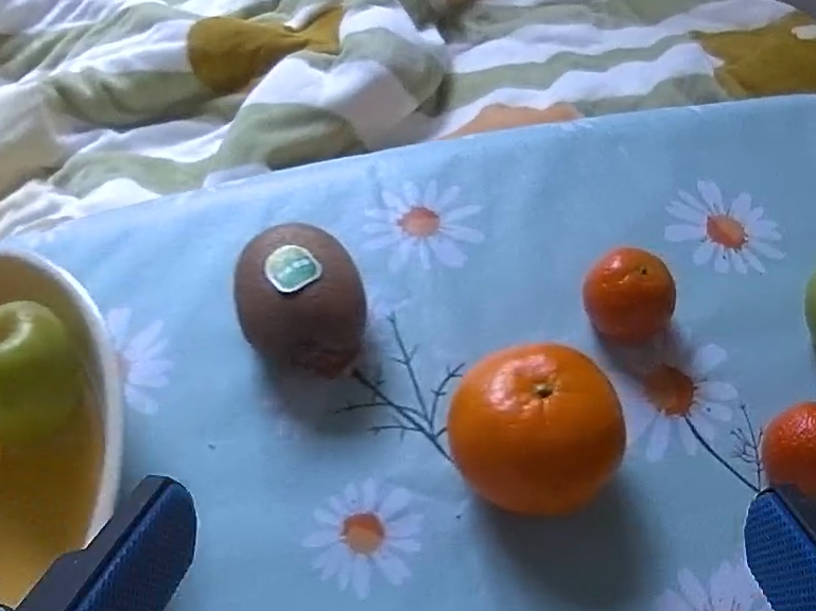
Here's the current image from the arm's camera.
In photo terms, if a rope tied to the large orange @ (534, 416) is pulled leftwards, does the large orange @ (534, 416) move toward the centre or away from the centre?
toward the centre
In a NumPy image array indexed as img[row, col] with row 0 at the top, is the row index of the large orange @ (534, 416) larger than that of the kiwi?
yes
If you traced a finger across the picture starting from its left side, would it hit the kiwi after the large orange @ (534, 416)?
no
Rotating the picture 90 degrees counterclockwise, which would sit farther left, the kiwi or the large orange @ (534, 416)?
the kiwi
